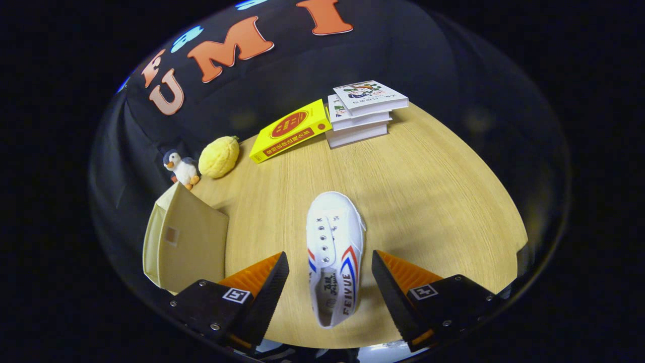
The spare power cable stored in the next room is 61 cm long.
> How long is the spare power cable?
The spare power cable is 61 cm long.
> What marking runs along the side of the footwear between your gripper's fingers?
Red and blue stripes
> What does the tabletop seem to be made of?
Light-coloured wood
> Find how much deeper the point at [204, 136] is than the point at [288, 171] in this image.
Approximately 26.4 cm.
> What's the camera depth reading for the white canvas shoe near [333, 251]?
Approximately 19.0 cm.
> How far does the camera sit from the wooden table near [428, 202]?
Approximately 22.8 cm.
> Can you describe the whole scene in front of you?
A white lace-up shoe lies on a light wooden table between the two gripper fingers. Behind it are a yellow box-like book, a stack of white books, a fuzzy yellow round object, a penguin toy and a beige folded item. Large colourful letters are fixed to a dark backdrop behind the table.
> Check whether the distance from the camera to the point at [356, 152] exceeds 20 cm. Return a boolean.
True
